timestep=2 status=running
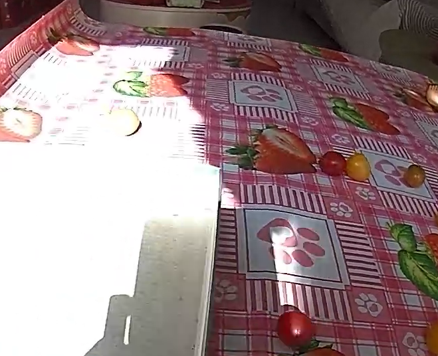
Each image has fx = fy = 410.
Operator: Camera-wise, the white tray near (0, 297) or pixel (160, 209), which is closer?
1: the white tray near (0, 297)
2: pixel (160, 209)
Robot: 1
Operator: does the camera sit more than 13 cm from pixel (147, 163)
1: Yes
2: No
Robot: 1
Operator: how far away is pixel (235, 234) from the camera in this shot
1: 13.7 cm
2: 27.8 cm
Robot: 2
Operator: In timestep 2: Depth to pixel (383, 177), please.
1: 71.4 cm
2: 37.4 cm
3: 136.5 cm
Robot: 2
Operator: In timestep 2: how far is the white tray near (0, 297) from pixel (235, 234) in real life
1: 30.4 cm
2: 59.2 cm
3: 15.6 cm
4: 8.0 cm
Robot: 3
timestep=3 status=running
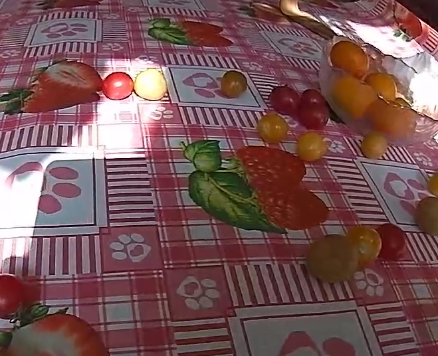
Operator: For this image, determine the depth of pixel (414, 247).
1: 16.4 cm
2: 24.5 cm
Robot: 2
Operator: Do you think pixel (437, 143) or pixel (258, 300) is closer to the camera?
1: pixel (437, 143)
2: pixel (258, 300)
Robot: 2
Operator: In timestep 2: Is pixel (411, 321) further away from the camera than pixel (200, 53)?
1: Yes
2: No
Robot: 2
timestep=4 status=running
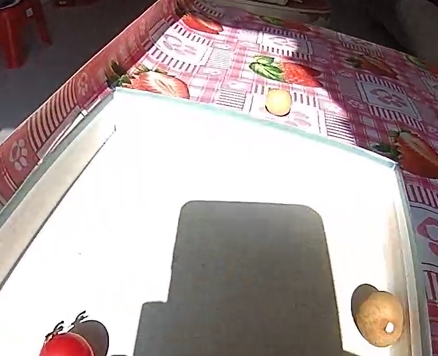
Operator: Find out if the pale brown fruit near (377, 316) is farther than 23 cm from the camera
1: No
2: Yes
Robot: 1
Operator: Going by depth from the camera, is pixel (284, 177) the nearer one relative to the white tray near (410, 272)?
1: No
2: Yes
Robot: 1
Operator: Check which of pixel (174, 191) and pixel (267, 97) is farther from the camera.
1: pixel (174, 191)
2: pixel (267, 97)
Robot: 2
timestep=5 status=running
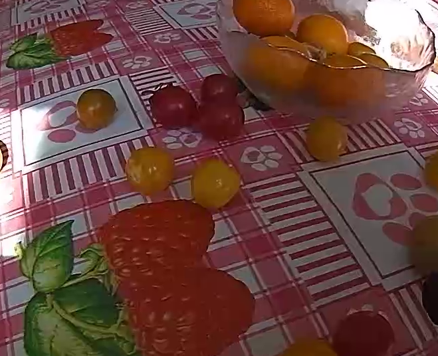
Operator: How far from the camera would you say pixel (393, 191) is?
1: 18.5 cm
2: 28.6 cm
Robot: 1
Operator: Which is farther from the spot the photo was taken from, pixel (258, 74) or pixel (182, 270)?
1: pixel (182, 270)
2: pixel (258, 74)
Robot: 2
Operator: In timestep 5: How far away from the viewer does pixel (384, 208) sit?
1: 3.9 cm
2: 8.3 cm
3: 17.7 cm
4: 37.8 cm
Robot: 3
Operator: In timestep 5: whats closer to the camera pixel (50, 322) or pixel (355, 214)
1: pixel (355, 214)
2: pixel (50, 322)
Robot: 2
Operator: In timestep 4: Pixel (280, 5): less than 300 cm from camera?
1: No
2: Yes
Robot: 2
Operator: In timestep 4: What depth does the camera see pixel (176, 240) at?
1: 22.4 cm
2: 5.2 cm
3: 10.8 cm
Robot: 1
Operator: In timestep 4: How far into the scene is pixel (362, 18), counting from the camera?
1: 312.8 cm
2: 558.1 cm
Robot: 1
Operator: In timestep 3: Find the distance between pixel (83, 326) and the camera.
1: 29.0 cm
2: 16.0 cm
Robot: 2
